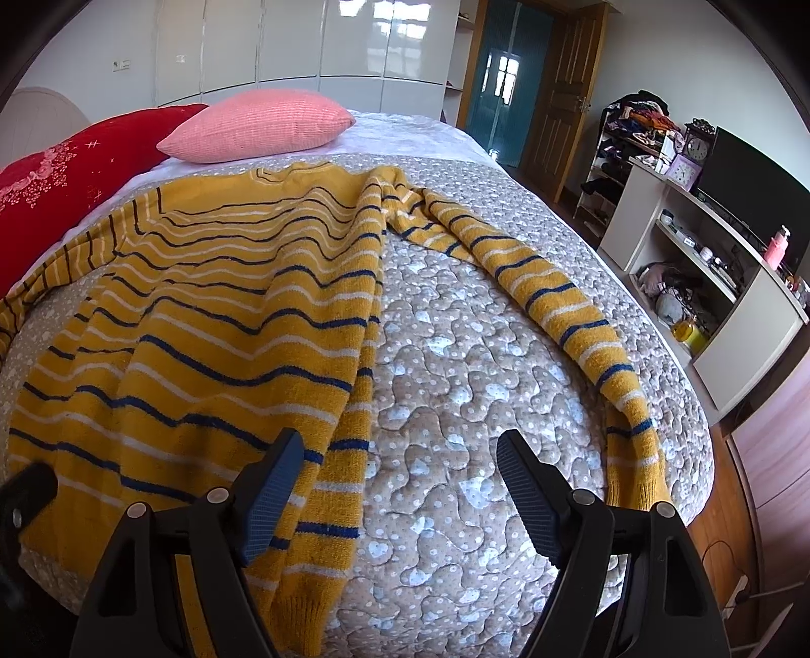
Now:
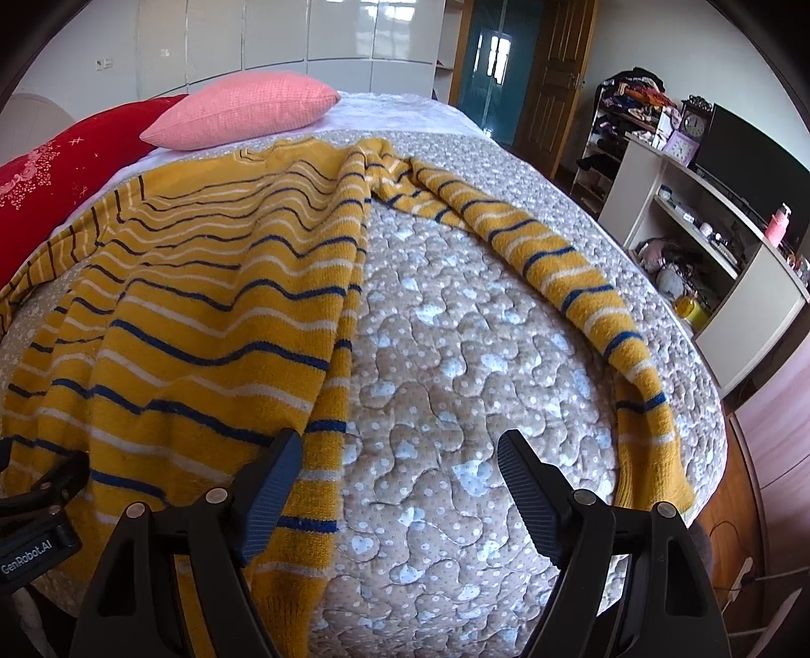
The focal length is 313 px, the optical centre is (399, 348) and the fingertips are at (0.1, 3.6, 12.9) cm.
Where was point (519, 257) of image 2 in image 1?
[522, 294]
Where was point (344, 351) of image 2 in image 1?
[367, 378]
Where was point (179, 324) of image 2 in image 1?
[210, 344]
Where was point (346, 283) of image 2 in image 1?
[367, 315]
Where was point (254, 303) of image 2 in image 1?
[284, 331]
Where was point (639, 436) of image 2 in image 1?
[626, 459]
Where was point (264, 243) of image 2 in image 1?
[290, 272]
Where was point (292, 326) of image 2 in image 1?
[319, 353]
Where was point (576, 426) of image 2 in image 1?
[569, 449]
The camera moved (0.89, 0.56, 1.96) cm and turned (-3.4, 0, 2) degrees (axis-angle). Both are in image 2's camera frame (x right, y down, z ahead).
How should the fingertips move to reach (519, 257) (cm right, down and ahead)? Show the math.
Same point in image 1: (522, 294)
Lens distortion: too large to triangulate
Depth by eye ≈ 20.6 cm
Right of the camera ≈ 8.6 cm
Down from the camera ≈ -6.5 cm
Offset = (right, down, depth) − fingertips = (8.6, -6.5, 20.6) − (0.1, 3.6, 12.9) = (8.5, -10.1, 7.7) cm
Would the fingertips close on that exact spot? no
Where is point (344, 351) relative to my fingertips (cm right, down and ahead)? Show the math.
Same point in image 1: (367, 378)
Lens distortion: small
Corrected for the turn = (367, 378) rotated by (3.4, 0, -2) degrees = (368, 360)
Disparity in x = 368 − 344 = 24 px
Pixels from centre = 368 − 399 = -31 px
Depth = (focal length × move right − pixels from centre × move ahead) / disparity = (313 × 0.89 − (-31) × 1.96) / 24 = (278.57 − (-60.76)) / 24 = 339.33 / 24 = 14.1 cm
Right of the camera = (x − centre x) × depth / focal length = (344 − 399) × 14.1 / 313 = -2.5 cm
Down from the camera = (y − centre y) × depth / focal length = (351 − 348) × 14.1 / 313 = 0.1 cm
Offset = (right, down, depth) − fingertips = (-2.5, 0.1, 14.1) − (0.1, 3.6, 12.9) = (-2.6, -3.5, 1.2) cm
Would the fingertips close on that exact spot? no
